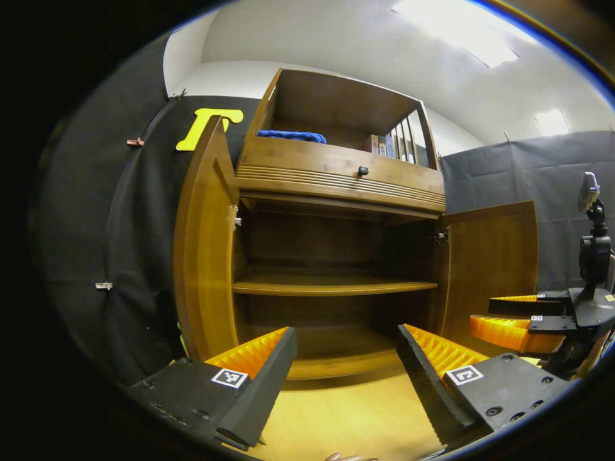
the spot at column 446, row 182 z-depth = 120.1 centimetres
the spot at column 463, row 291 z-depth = 37.7 centimetres
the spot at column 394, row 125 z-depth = 79.5 centimetres
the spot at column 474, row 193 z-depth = 98.4 centimetres
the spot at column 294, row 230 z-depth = 75.5 centimetres
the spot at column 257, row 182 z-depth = 41.5 centimetres
